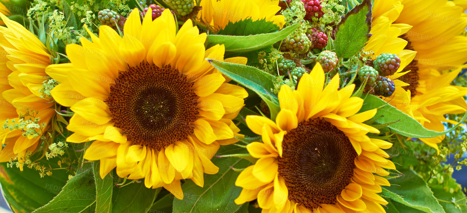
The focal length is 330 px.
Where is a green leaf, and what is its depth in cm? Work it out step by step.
Pixel: (250, 40)
Edges: (208, 43), (298, 27)
Span in pixels = sqrt((298 - 208)^2 + (43 - 27)^2) = 91 px
Real span: about 6.1 cm
Distance from the camera = focal length * real span / span in pixels = 330 * 6.1 / 91 = 22.1 cm
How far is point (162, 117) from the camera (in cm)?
24.5
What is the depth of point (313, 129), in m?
0.228
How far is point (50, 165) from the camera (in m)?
0.336
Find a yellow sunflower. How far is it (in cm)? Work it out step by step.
Pixel: (150, 100)
Edges: (67, 54), (232, 142)
Span in pixels = sqrt((232 - 67)^2 + (142 - 54)^2) = 187 px
Real span: about 13.1 cm
Distance from the camera = focal length * real span / span in pixels = 330 * 13.1 / 187 = 23.1 cm
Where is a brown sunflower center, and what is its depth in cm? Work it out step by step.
Pixel: (153, 105)
Edges: (112, 86), (193, 126)
Span in pixels = sqrt((193 - 112)^2 + (126 - 86)^2) = 90 px
Real span: about 6.8 cm
Distance from the camera = focal length * real span / span in pixels = 330 * 6.8 / 90 = 24.9 cm
